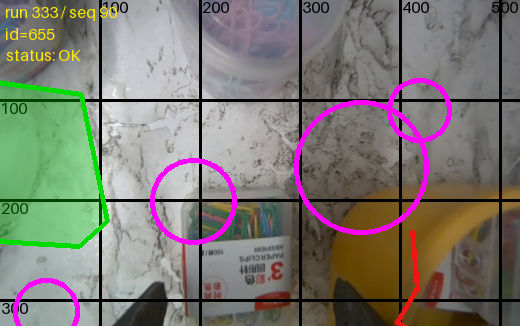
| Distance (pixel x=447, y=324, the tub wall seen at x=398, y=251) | 0.121 meters |
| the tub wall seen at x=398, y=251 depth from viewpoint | 0.091 meters |
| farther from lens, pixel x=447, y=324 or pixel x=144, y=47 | Pixel x=447, y=324 |
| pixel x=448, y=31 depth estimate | 0.151 meters |
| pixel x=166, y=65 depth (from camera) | 0.118 meters |
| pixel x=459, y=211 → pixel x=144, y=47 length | 0.146 meters |
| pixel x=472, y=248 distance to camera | 0.116 meters |
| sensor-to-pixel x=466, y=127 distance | 0.159 meters |
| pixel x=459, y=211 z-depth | 0.084 meters |
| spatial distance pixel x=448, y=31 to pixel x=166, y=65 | 0.170 meters |
